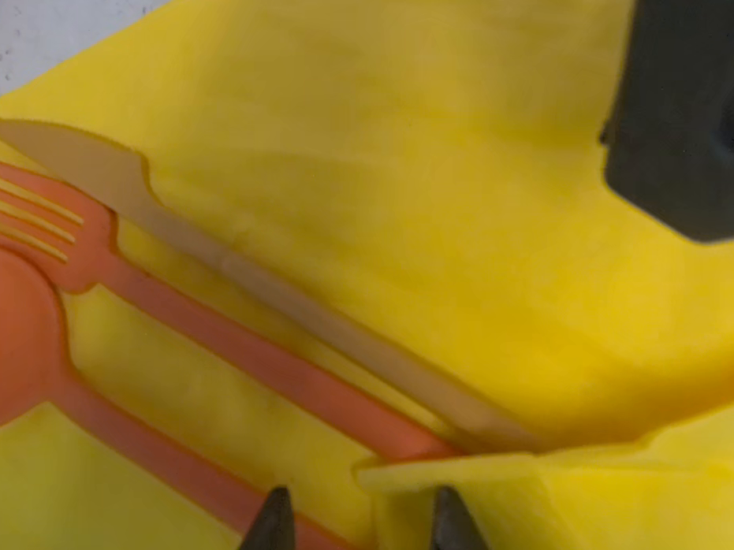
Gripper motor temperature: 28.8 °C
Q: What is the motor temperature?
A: 28.8 °C
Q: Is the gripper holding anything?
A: No, nothing is visibly held between its fingers.
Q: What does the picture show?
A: A knife, a fork and a spoon lie side by side on yellow fabric, with their handle ends towards a fold, and dark gripper parts show at the edges.
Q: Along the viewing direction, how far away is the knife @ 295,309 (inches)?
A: About 4 in
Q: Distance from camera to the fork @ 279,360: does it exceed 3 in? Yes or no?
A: Yes
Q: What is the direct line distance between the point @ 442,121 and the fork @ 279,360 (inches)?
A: About 2 in
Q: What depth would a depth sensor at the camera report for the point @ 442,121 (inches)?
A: About 4 in
